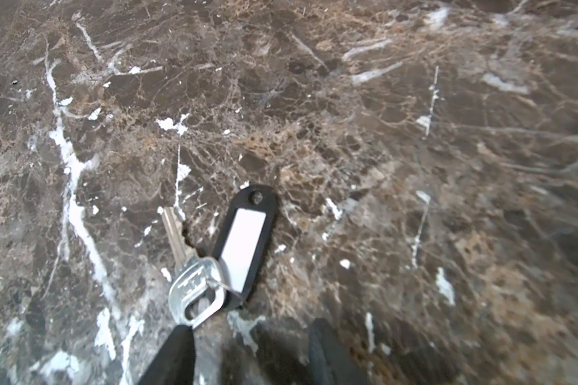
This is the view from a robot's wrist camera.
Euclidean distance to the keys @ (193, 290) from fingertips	3.2 centimetres
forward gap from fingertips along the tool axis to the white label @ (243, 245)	3.2 centimetres
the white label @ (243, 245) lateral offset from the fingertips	Left 0.4 centimetres
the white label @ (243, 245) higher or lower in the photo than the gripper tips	Higher
